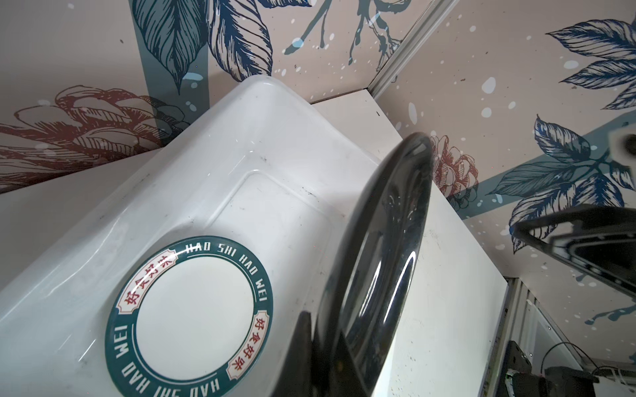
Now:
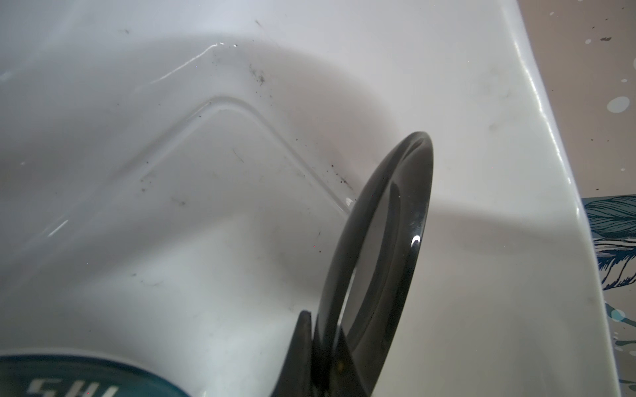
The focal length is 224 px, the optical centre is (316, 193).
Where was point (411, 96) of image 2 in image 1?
[318, 153]
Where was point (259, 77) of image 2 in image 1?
[264, 159]
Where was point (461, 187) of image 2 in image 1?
[355, 182]
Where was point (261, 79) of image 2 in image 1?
[265, 159]
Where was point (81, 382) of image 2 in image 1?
[229, 246]
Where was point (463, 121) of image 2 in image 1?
[338, 157]
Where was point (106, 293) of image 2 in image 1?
[226, 235]
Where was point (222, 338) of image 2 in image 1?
[262, 253]
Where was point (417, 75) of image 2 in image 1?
[315, 147]
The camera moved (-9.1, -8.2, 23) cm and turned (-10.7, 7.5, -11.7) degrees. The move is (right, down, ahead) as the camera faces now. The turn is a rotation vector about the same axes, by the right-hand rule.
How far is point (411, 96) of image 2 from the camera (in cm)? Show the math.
Same point in image 1: (318, 153)
Lens distortion: small
Corrected for the turn = (318, 153) rotated by (10.7, -7.5, 11.7) degrees = (301, 106)
Parallax in x = 301 − 411 = -110 px
Pixels from centre = 301 − 316 = -15 px
Depth = (focal length × move right − pixels from centre × move ahead) / parallax = (224 × (-9.1) − (-15) × 23) / (-110) = (-2038.4 − (-345)) / (-110) = -1693.4 / (-110) = 15.4 cm
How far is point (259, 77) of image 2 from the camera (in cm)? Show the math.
Same point in image 1: (264, 159)
Lens distortion: small, but non-square pixels can throw off triangulation
Estimated depth ≈ 17.6 cm
